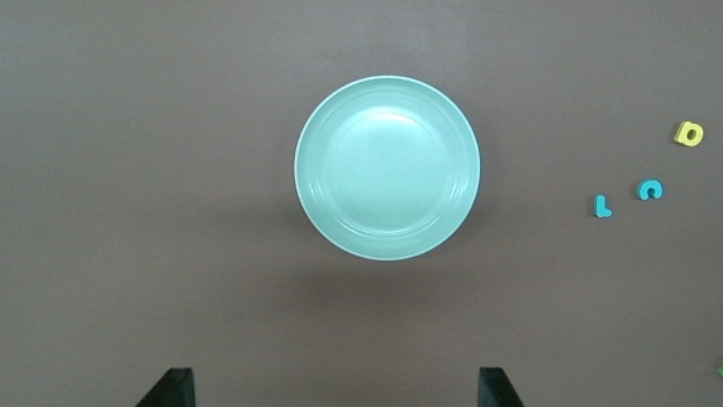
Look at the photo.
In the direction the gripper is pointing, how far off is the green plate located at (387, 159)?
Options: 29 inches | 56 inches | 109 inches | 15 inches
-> 15 inches
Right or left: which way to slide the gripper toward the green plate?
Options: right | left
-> right
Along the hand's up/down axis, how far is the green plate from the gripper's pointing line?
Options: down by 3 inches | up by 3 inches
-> up by 3 inches
